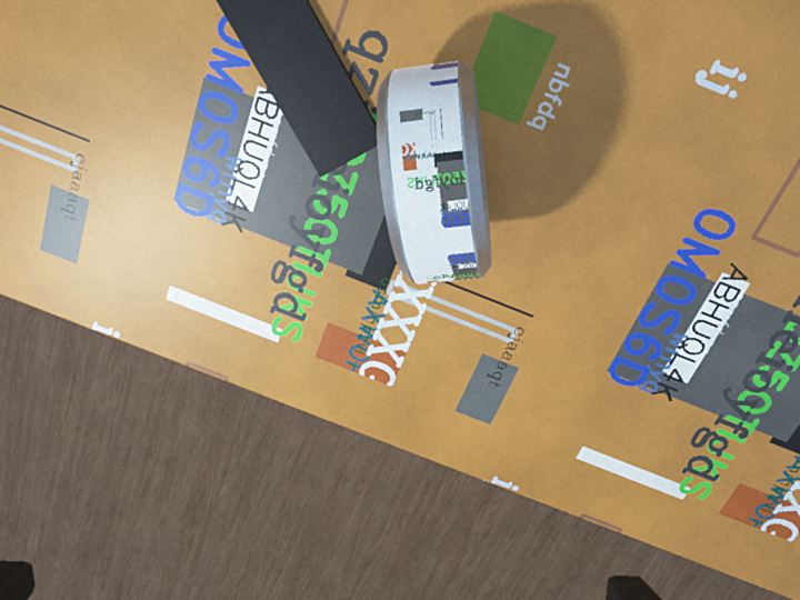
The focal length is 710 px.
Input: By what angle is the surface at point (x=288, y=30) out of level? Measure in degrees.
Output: 0
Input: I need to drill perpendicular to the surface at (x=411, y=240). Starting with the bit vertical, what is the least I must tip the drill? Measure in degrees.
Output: 20
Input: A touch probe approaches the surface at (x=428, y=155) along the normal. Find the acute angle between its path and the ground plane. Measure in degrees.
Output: 69
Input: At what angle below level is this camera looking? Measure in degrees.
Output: 67
